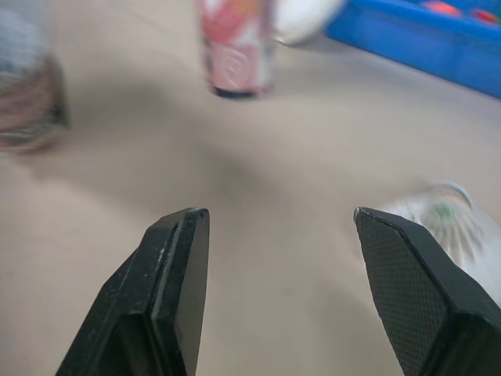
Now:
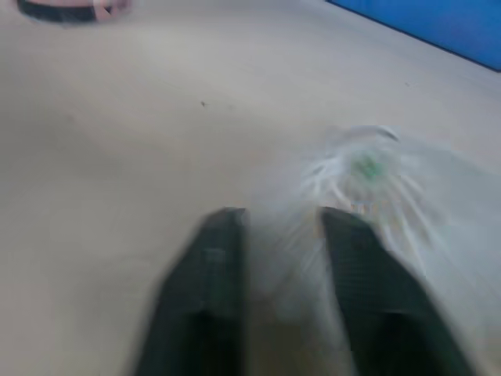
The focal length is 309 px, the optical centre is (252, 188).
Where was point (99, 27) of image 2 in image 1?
[257, 101]
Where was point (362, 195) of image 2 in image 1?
[426, 213]
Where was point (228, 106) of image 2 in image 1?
[341, 154]
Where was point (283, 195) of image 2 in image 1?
[376, 209]
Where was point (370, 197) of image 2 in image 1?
[431, 214]
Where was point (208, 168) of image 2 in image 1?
[330, 191]
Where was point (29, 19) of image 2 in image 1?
[218, 97]
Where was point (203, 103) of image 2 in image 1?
[325, 152]
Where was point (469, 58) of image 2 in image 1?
out of view
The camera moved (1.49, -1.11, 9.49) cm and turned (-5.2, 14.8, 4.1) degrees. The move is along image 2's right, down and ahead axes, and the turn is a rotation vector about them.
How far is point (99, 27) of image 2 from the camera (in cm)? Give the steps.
In image 1: (257, 101)
Lens distortion: small
Without the rotation = (257, 101) rotated by (5.2, -14.8, -4.1) degrees = (167, 69)
Shift in x = 167 − 99 = 68 px
Pixels from centre = 167 − 252 = -85 px
Depth = (focal length × move right − pixels from centre × move ahead) ÷ shift = (309 × 1.49 − (-85) × 9.49) ÷ 68 = (460.41 − (-806.65)) ÷ 68 = 1267.06 ÷ 68 = 18.6 cm
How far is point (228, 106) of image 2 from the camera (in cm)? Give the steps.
In image 1: (341, 154)
Lens distortion: small
Without the rotation = (341, 154) rotated by (5.2, -14.8, -4.1) degrees = (256, 124)
Shift in x = 256 − 228 = 28 px
Pixels from centre = 256 − 252 = 4 px
Depth = (focal length × move right − pixels from centre × move ahead) ÷ shift = (309 × 1.49 − 4 × 9.49) ÷ 28 = (460.41 − 37.96) ÷ 28 = 422.45 ÷ 28 = 15.1 cm
